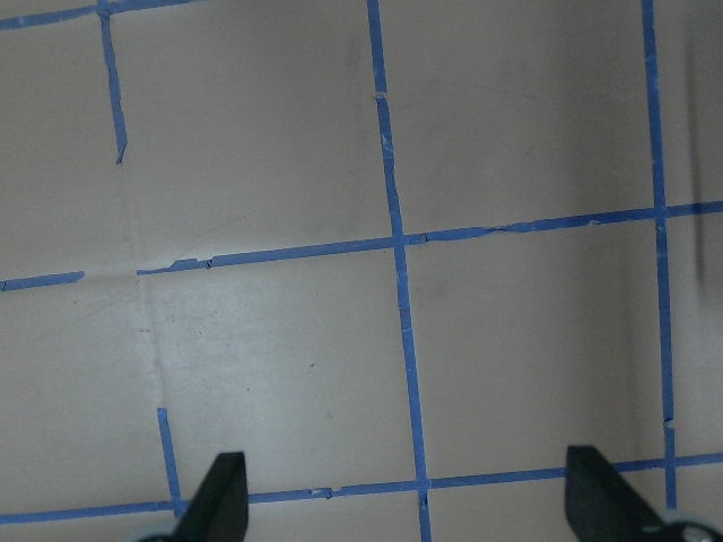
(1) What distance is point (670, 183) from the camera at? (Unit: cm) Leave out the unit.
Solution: 47.2
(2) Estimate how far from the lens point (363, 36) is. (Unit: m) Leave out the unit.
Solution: 0.469
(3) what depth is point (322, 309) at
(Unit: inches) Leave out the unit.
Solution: 19.6
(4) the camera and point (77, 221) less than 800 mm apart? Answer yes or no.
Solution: Yes.
